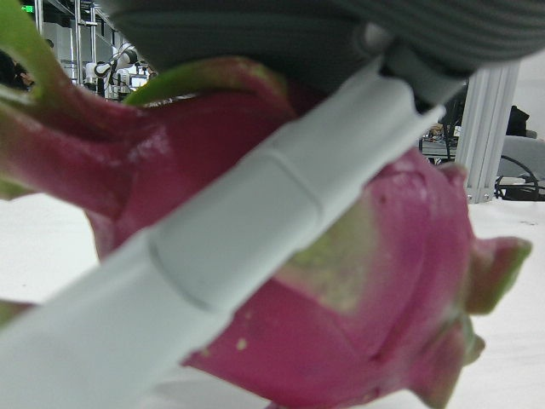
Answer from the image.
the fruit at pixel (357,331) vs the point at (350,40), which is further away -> the fruit at pixel (357,331)
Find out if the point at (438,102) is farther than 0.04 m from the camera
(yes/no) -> yes
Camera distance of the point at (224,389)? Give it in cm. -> 19.5 cm
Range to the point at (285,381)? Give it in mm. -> 104 mm
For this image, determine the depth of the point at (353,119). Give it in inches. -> 2.9 in
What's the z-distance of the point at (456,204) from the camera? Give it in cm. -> 11.0 cm
